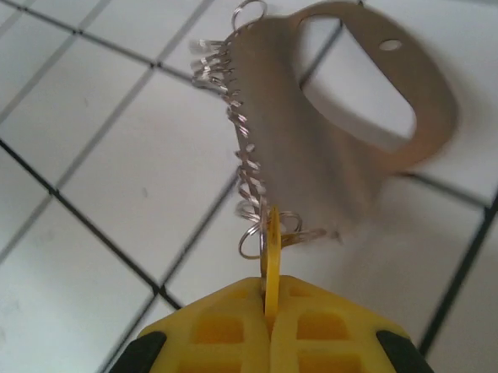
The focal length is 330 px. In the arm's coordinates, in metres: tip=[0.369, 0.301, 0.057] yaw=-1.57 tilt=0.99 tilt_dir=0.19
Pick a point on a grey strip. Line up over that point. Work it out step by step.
Grey strip: pixel (65, 45)
Where the gripper would land: (300, 313)
Error right in the picture ≈ -0.172 m
Error up in the picture ≈ 0.201 m
Picture right, in the arm's axes = (cos(yaw), sin(yaw)) = (cos(-1.57), sin(-1.57)) = (0.001, -1.000)
Picture up, in the arm's axes = (-sin(yaw), cos(yaw)) = (1.000, 0.001)
Move = error right · picture right + error up · picture up = -0.172 · (0.001, -1.000) + 0.201 · (1.000, 0.001) = (0.201, 0.172) m
Target = tip + move = (0.369, 0.301) + (0.201, 0.172) = (0.570, 0.473) m
Length of the move = √(0.201² + 0.172²) = 0.265 m
Already lined up (within 0.02 m)? 0.265 ≥ 0.02, so no
